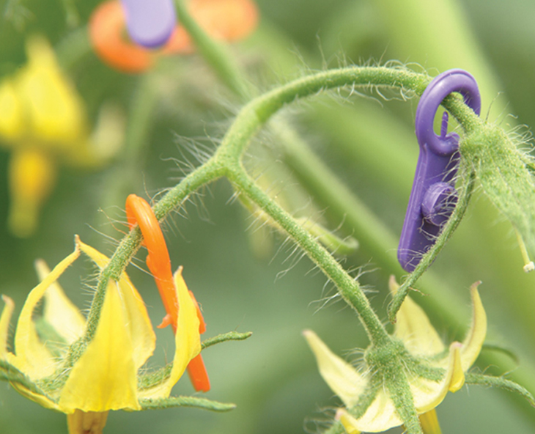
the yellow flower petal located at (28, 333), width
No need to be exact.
I'd say 5 millimetres.
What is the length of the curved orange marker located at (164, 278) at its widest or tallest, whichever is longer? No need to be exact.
Estimated 19 millimetres.
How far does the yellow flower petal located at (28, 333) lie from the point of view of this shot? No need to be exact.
Maybe 85 millimetres.
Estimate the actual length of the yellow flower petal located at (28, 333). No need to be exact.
Roughly 13 millimetres.
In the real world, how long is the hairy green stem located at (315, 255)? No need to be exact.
around 22 millimetres
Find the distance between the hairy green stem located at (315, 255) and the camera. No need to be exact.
Roughly 84 millimetres.
